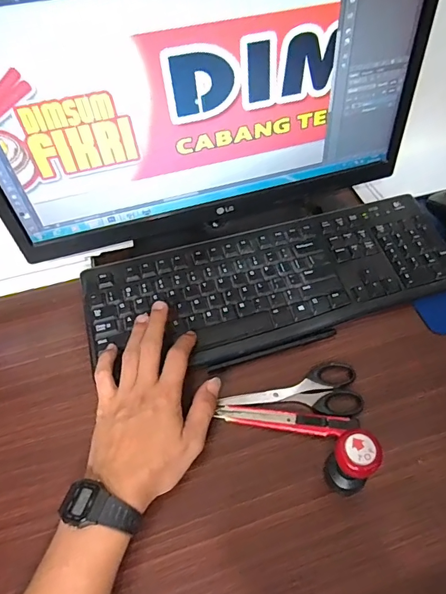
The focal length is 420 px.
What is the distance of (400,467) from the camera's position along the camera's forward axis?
383mm

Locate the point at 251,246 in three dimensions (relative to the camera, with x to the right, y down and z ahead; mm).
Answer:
(36, -63, 512)

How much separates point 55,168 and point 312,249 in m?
0.295

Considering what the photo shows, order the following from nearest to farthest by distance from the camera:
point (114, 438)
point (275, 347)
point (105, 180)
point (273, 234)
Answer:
point (114, 438) < point (105, 180) < point (275, 347) < point (273, 234)

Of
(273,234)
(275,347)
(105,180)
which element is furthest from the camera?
(273,234)

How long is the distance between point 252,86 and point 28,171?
0.218 metres

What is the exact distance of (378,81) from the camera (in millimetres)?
411

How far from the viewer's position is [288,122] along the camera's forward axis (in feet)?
1.368

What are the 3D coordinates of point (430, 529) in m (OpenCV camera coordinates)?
(0.183, 0.205, 0.360)

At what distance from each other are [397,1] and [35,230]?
0.401m

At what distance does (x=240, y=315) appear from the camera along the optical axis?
46.4 cm

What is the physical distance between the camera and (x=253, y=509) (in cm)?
36.8

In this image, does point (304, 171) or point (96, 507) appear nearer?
point (96, 507)

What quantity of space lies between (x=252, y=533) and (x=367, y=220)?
384 millimetres

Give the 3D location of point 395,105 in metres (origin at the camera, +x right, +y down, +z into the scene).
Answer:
(0.185, -0.206, 0.435)

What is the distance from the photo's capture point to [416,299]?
475 mm

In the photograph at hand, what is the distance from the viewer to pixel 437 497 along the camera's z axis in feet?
1.214

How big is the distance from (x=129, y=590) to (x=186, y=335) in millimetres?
217

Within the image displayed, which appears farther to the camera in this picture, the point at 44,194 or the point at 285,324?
the point at 285,324

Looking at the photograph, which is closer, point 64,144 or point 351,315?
point 64,144

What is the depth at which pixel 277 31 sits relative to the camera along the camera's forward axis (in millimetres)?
354

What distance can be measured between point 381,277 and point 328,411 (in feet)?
0.584

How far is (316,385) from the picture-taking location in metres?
0.424
